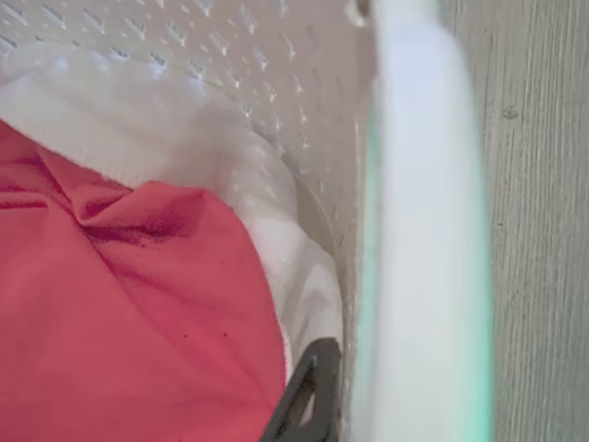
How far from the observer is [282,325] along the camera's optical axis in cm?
15.5

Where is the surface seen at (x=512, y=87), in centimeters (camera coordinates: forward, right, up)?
(23.7, 9.5, 5.8)

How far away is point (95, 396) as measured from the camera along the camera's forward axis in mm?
151

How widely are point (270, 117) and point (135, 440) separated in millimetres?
100

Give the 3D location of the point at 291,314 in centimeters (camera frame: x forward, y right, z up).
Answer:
(15.7, -0.1, -2.6)

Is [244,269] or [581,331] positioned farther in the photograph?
[581,331]

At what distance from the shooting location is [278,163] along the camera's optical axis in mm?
180

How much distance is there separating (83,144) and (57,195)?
0.062ft

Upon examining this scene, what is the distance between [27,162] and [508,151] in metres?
0.181

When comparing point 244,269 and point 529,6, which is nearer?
point 244,269

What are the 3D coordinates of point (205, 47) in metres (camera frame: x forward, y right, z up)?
(0.163, -0.024, 0.049)

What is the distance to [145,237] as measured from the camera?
0.172 m

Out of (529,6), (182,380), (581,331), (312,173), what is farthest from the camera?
(529,6)

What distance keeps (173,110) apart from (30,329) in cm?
7.5

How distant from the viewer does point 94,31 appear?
172 mm

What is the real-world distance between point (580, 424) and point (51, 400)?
7.22 inches

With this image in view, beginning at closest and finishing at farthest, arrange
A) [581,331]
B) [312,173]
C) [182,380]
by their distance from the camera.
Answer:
[182,380], [312,173], [581,331]

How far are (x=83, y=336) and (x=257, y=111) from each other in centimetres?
8.2

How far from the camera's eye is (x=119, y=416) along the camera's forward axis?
5.89 inches

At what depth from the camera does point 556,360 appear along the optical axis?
0.207 metres

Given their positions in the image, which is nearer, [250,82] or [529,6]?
[250,82]

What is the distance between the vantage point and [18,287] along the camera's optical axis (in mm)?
159

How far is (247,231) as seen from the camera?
6.58 inches
